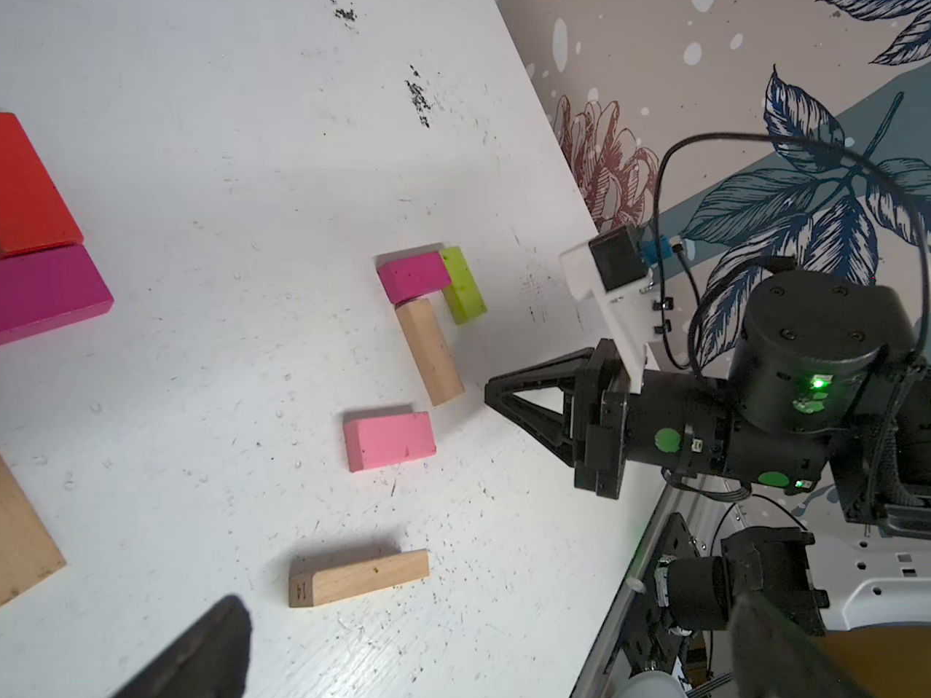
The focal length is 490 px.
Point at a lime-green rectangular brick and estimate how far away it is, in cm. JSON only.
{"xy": [463, 296], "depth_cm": 41.8}
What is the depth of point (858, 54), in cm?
53.2
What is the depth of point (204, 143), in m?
0.303
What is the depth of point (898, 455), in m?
0.257
